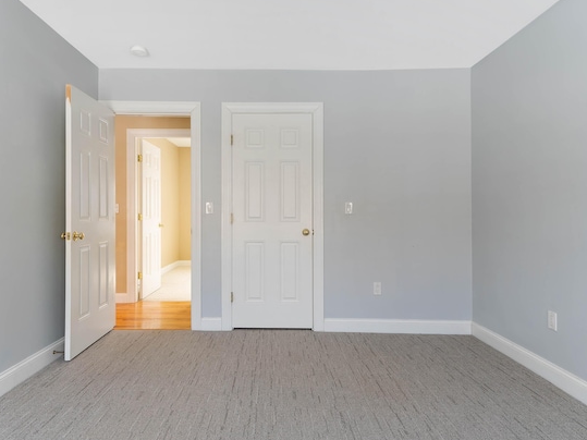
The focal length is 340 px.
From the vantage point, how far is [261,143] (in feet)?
10.7

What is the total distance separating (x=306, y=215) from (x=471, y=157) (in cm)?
159

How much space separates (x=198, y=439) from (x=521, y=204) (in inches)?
104

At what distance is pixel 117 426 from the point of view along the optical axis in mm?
1726

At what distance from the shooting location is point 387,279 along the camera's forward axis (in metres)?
3.27

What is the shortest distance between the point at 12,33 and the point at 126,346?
2387 millimetres

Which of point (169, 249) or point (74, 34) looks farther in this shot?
point (169, 249)

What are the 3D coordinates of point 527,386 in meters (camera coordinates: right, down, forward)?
(1.49, 1.06, 2.29)

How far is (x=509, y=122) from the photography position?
9.04 ft

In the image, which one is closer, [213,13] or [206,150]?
[213,13]

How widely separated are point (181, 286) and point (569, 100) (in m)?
4.91

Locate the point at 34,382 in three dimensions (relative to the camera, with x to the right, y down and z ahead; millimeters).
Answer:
(-1685, 1056, 2136)

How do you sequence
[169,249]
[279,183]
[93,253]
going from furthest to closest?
[169,249], [279,183], [93,253]

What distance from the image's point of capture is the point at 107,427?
1.71 meters

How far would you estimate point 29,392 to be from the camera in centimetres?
202

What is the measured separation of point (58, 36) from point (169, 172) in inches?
162

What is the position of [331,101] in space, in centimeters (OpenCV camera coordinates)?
(35, -111, 324)

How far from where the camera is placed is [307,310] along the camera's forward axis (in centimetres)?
328

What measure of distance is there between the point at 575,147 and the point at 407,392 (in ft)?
5.93

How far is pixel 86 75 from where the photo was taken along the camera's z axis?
2.92 meters

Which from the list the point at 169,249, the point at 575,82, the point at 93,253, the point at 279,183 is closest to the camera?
the point at 575,82

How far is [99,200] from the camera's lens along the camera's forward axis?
2.83 meters
